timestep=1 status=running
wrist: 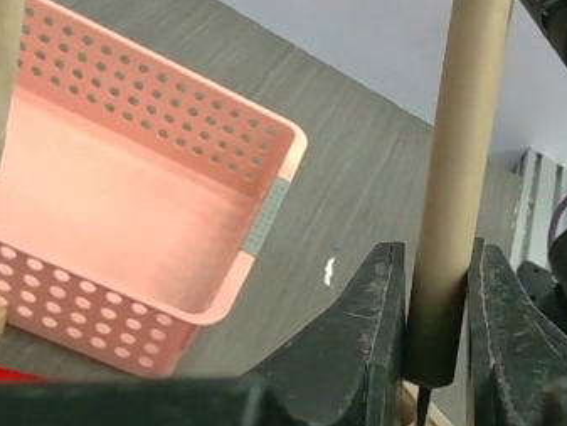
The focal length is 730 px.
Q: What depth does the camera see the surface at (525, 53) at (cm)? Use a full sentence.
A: The camera's distance to the surface at (525, 53) comes out to 77.6 cm.
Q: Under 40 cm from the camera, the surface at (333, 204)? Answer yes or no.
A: no
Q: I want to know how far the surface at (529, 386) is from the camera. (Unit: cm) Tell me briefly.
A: The scene depth at the surface at (529, 386) is 7.5 cm.
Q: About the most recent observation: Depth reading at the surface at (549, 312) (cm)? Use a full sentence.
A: The surface at (549, 312) appears at a camera distance of 57.5 cm.
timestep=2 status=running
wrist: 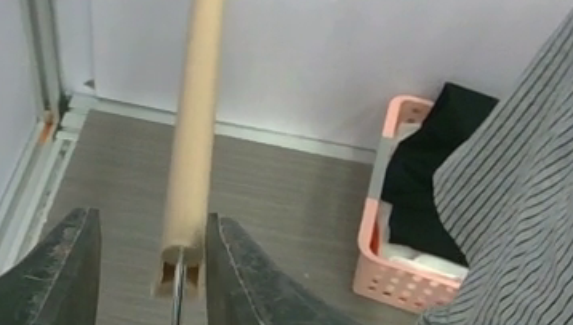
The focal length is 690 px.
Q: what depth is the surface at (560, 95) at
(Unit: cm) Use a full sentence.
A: The camera is separated from the surface at (560, 95) by 39.5 cm.
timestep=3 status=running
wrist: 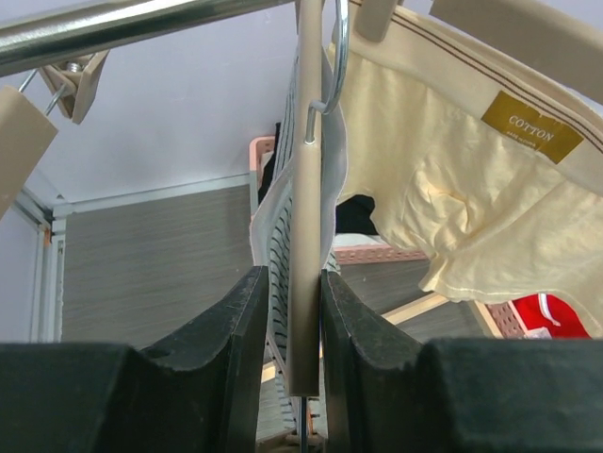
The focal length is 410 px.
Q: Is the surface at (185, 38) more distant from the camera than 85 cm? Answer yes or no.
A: no
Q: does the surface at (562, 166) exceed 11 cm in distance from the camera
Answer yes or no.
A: yes
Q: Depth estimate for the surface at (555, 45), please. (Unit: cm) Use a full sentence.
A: From where the picture was taken, the surface at (555, 45) is about 20.5 cm away.
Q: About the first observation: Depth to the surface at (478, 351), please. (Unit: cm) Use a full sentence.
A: The distance between the lens and the surface at (478, 351) is 9.0 cm.
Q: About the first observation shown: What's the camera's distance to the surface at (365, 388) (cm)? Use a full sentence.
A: The camera's distance to the surface at (365, 388) comes out to 8.0 cm.
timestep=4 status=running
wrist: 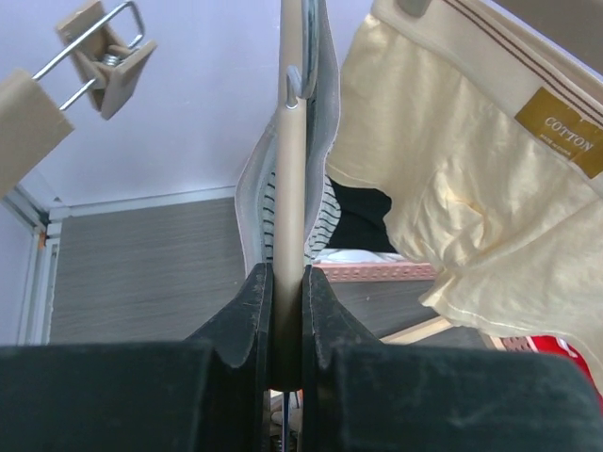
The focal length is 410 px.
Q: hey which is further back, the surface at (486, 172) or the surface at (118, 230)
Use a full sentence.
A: Checking the surface at (486, 172) against the surface at (118, 230), the farther from the camera turns out to be the surface at (118, 230).
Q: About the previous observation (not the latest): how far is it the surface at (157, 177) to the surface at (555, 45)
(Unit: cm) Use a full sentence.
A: The real-world distance between the surface at (157, 177) and the surface at (555, 45) is approximately 62.7 cm.
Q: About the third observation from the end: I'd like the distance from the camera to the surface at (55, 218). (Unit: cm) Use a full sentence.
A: Looking through the camera, the surface at (55, 218) is about 69.2 cm away.
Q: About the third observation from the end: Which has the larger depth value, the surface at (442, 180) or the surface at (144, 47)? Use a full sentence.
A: Between the surface at (442, 180) and the surface at (144, 47), the object deeper in the scene is the surface at (144, 47).
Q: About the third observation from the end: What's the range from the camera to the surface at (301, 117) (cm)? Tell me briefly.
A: The surface at (301, 117) sits 80.9 cm from the camera.
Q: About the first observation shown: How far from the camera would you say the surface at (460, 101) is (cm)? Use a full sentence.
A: Measured from the camera, the surface at (460, 101) is 12.1 cm away.
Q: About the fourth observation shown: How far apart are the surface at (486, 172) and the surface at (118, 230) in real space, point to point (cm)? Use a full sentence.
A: Measured point to point, the surface at (486, 172) and the surface at (118, 230) are 57.1 cm apart.
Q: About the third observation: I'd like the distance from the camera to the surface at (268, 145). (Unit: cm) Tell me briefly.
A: The scene depth at the surface at (268, 145) is 67.2 cm.
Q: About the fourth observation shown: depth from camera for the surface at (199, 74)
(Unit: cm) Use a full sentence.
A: The surface at (199, 74) has a depth from the camera of 51.8 cm.
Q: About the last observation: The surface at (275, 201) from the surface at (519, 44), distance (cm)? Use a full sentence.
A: The surface at (275, 201) and the surface at (519, 44) sit about 16.1 cm from each other.
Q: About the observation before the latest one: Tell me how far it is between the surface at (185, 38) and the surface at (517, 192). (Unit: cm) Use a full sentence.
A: The surface at (185, 38) and the surface at (517, 192) sit about 41.1 cm from each other.
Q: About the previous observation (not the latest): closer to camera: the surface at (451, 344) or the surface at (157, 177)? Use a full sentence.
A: Comparing how far the surface at (451, 344) and the surface at (157, 177) are from the camera, the nearer is the surface at (451, 344).
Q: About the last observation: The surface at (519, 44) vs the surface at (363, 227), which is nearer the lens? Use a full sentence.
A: From the camera's viewpoint, the closer of the surface at (519, 44) and the surface at (363, 227) is the surface at (519, 44).
